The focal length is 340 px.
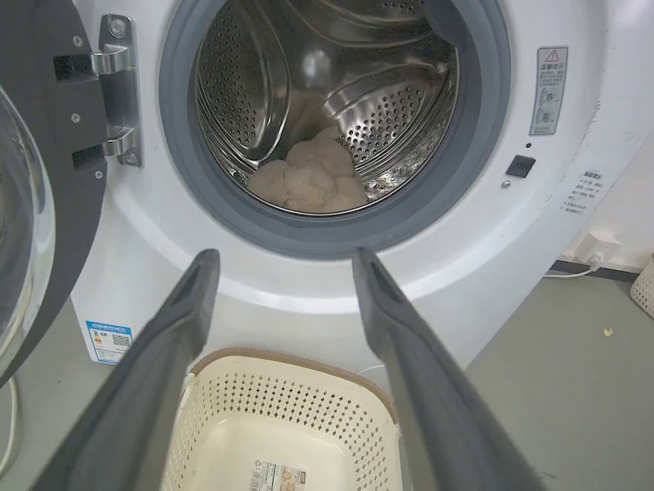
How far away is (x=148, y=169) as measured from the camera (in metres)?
0.346

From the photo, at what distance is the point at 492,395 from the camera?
2.367ft

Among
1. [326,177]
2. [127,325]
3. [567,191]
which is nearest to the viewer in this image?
[567,191]

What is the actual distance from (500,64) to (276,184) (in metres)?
0.391

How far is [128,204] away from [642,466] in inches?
39.88

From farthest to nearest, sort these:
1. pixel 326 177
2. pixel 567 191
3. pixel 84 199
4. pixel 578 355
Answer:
pixel 578 355, pixel 326 177, pixel 567 191, pixel 84 199

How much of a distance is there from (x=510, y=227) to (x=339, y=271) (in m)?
0.206

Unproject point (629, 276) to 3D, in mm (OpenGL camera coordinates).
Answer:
(1027, -105, -1215)

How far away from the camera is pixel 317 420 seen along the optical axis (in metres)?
0.549

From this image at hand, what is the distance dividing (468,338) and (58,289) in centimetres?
51.5

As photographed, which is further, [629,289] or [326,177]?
[629,289]

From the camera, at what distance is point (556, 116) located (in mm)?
338

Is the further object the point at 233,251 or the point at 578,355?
the point at 578,355

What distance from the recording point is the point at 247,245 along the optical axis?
16.39 inches

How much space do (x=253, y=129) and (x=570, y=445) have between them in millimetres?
896

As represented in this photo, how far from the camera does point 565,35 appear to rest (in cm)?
29.4

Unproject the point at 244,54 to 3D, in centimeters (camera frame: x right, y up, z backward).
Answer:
(-16.1, 37.1, -61.9)

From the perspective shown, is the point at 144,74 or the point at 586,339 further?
the point at 586,339

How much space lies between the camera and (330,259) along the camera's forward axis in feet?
1.425

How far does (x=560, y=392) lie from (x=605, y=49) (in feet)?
2.428

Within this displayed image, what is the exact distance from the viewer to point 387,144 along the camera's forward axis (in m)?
0.739

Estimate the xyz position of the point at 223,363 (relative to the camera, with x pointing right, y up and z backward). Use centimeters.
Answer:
(-15.2, -17.2, -47.5)

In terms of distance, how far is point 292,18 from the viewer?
59.1cm
